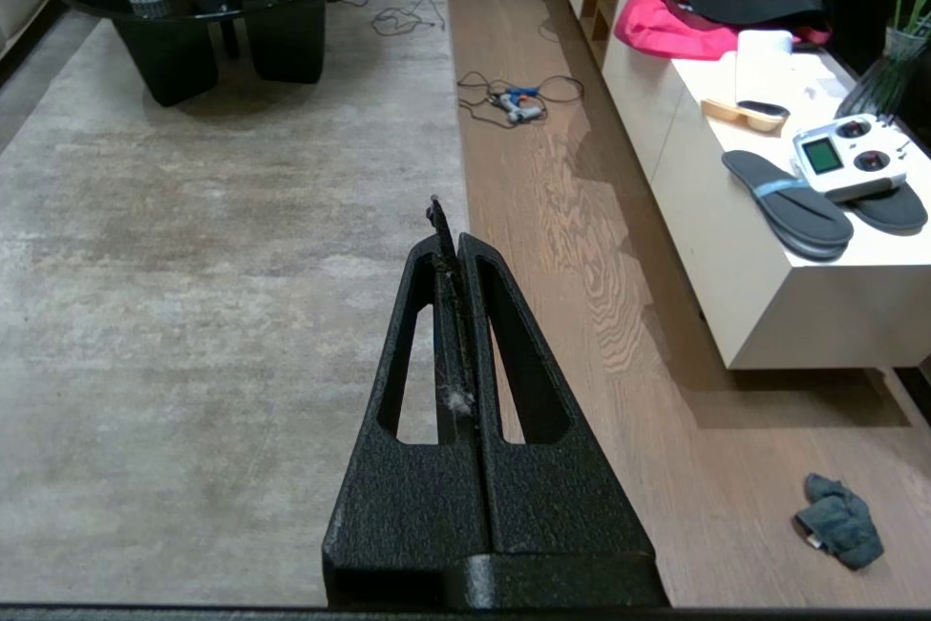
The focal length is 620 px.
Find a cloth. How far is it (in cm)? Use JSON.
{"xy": [839, 520], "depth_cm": 106.0}
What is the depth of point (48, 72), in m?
2.206
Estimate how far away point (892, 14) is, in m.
1.227
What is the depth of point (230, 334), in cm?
141.9
